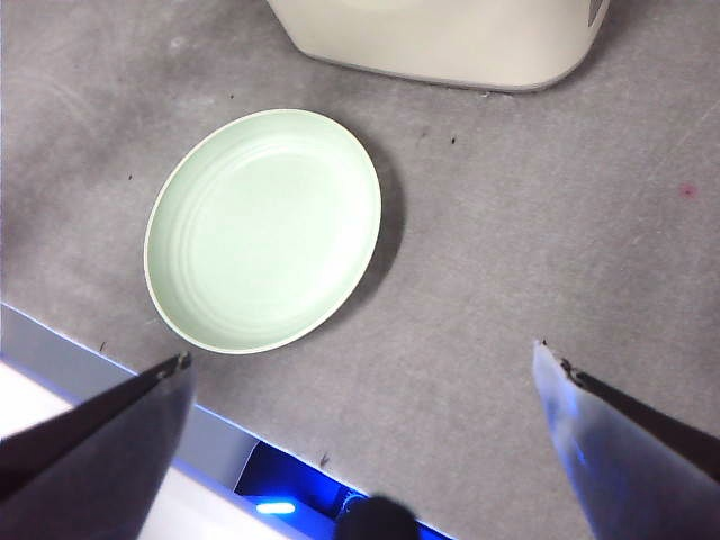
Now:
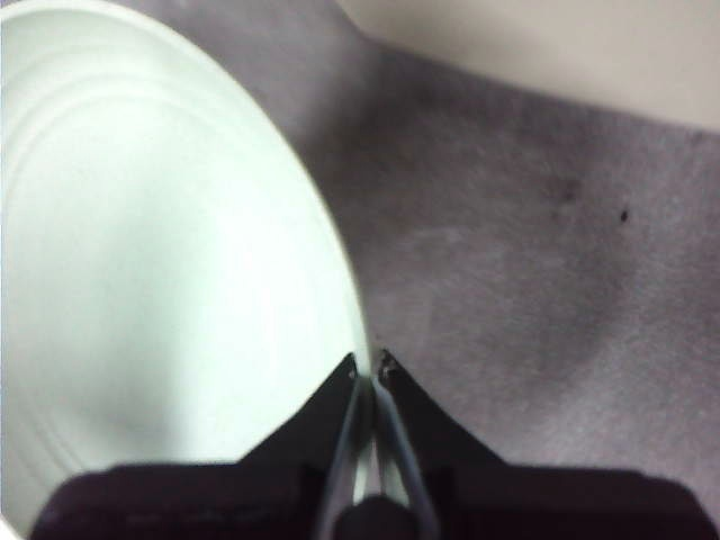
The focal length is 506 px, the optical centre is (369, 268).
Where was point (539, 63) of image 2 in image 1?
[399, 58]
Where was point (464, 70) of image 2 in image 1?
[363, 74]
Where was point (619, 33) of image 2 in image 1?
[428, 29]
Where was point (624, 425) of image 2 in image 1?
[459, 249]
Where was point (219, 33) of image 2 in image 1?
[206, 65]
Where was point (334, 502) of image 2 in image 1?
on the gripper
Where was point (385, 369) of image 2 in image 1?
on the gripper
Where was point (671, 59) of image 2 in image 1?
[454, 42]
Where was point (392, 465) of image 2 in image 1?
on the gripper
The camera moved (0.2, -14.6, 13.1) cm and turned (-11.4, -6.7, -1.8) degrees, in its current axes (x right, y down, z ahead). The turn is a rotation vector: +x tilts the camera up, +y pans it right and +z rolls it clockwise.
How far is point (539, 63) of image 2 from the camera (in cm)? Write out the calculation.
In image 1: (399, 58)
Lens distortion: small
Without the rotation = (399, 58) rotated by (11.4, 6.7, 1.8) degrees = (475, -75)
Shift in y = -75 - 63 = -138 px
Pixels from centre = -75 - 268 = -343 px
Depth = (focal length * move down - pixels from centre * move ahead) / shift = (506 * (-14.6) - (-343) * 13.1) / (-138) = (-7387.6 - (-4493.3)) / (-138) = -2894.3 / (-138) = 21.0 cm
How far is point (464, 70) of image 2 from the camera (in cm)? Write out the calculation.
In image 1: (363, 74)
Lens distortion: small
Without the rotation = (363, 74) rotated by (11.4, 6.7, 1.8) degrees = (434, -54)
Shift in y = -54 - 70 = -124 px
Pixels from centre = -54 - 268 = -322 px
Depth = (focal length * move down - pixels from centre * move ahead) / shift = (506 * (-14.6) - (-322) * 13.1) / (-124) = (-7387.6 - (-4218.2)) / (-124) = -3169.4 / (-124) = 25.6 cm
